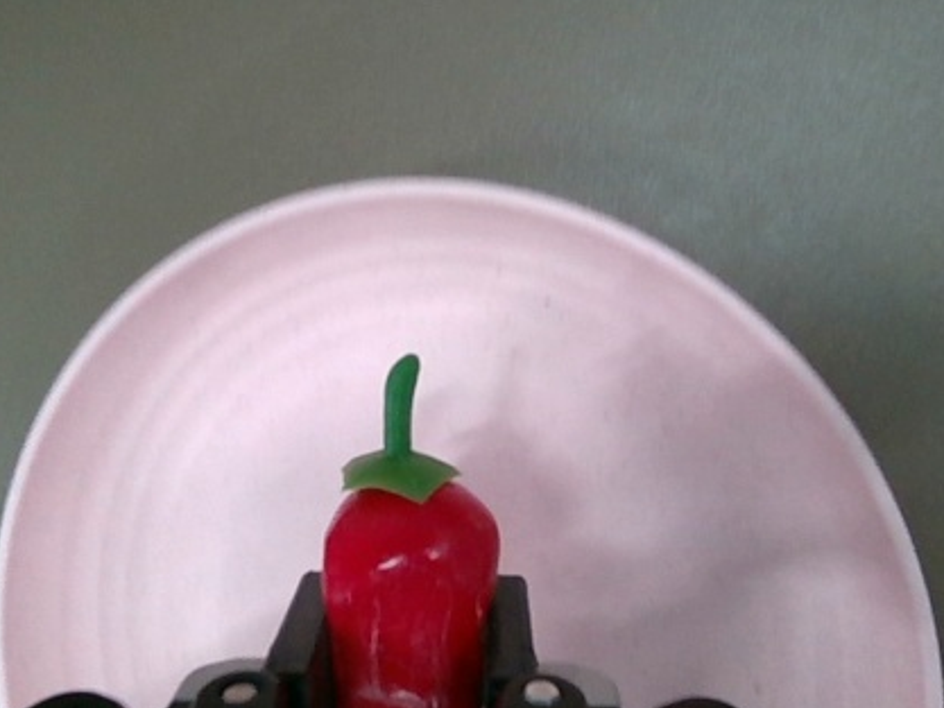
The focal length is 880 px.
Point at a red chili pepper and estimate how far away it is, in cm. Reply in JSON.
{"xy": [410, 546], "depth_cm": 14.0}
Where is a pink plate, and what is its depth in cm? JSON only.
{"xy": [702, 532], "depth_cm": 18.1}
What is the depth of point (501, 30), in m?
0.197
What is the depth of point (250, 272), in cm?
18.8
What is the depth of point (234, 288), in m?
0.190
